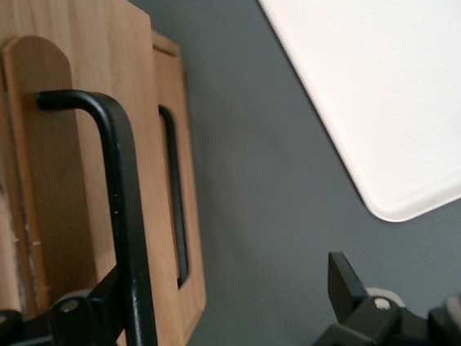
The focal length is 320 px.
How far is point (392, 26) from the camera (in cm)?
34.7
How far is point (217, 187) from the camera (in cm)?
40.7
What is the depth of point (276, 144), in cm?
38.7
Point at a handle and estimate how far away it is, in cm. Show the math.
Position in the image: (178, 217)
Edges: (165, 107), (184, 280)
Size in the image = √((184 - 165)² + (280 - 107)²) = 174 px
Physical size ≈ 15.7 cm
Depth = focal length · physical size / size in the image = 320 · 15.7 / 174 = 28.9 cm
